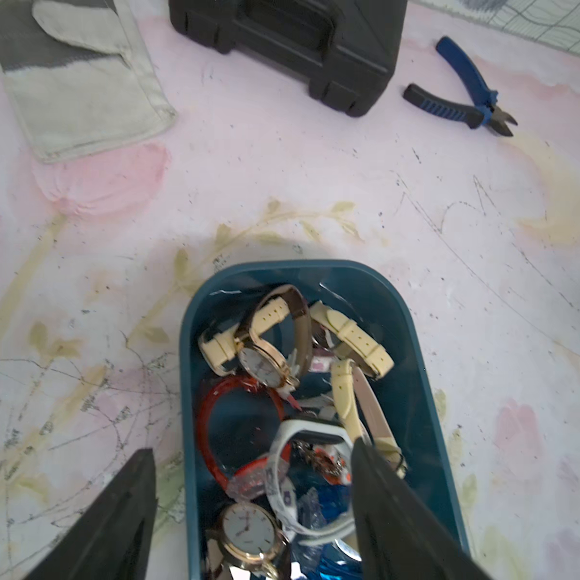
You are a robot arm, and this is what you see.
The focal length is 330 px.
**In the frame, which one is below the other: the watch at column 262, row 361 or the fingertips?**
the fingertips

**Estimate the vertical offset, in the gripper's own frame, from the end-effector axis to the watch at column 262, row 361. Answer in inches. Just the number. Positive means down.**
1.9

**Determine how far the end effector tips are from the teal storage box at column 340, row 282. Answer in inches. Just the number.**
6.8

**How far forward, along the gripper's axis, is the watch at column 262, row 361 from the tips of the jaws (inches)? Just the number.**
4.1

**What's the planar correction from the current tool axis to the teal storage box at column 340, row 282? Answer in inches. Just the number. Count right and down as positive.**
(2.6, 1.0)

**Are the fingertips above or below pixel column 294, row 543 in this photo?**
above

